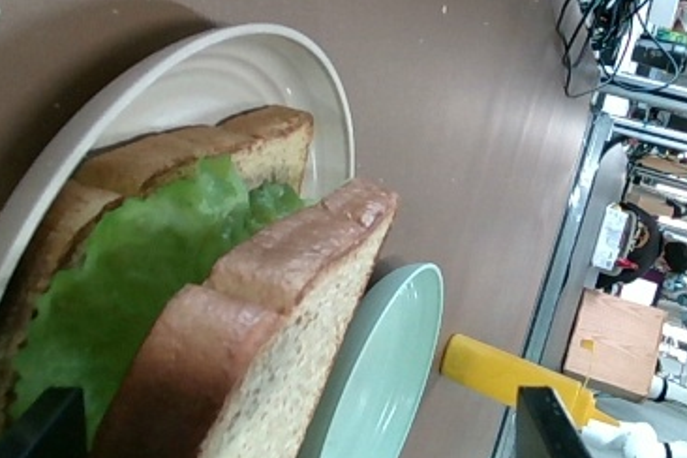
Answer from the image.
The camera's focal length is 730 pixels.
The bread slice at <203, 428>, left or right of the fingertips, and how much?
1.7 centimeters to the left
